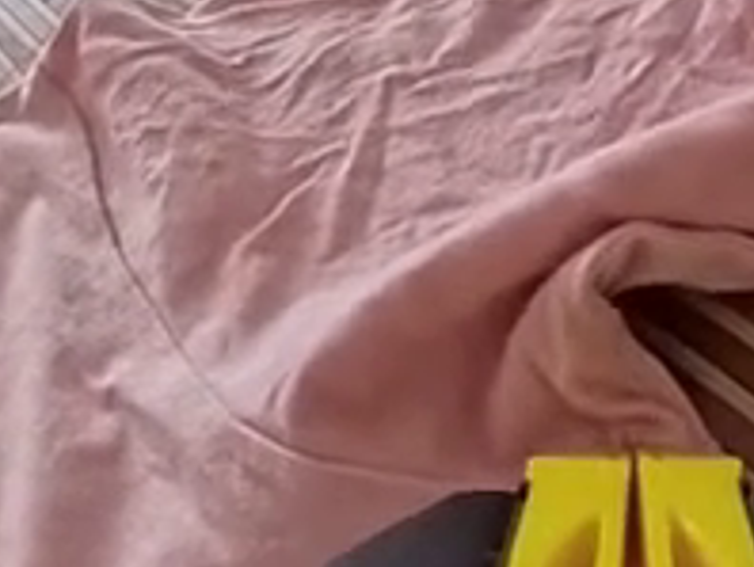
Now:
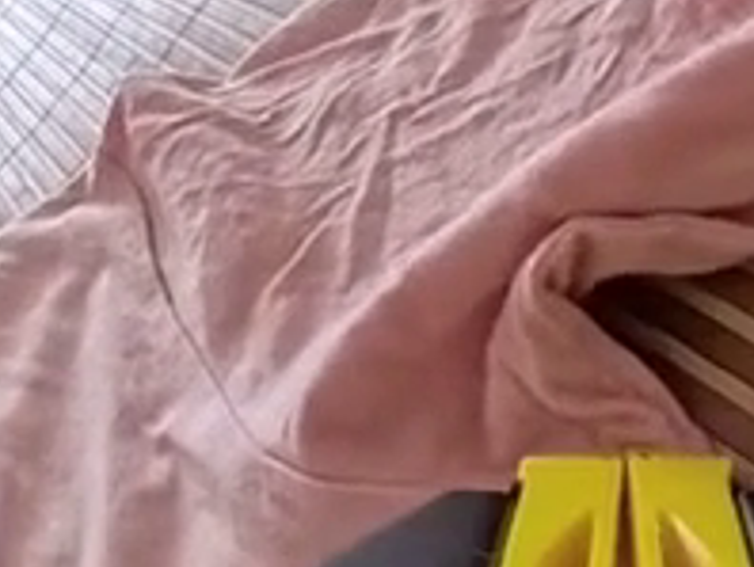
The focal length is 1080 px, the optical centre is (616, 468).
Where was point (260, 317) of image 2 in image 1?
[229, 274]
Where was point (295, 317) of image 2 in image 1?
[270, 279]
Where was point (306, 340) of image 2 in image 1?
[284, 306]
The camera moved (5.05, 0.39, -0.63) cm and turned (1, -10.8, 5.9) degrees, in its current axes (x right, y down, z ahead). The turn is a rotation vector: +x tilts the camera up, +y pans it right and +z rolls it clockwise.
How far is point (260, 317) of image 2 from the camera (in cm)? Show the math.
Same point in image 1: (229, 274)
Lens distortion: too large to triangulate
Depth by eye ≈ 32.0 cm
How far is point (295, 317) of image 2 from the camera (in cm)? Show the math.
Same point in image 1: (270, 279)
Lens distortion: too large to triangulate
Depth by eye ≈ 31.1 cm
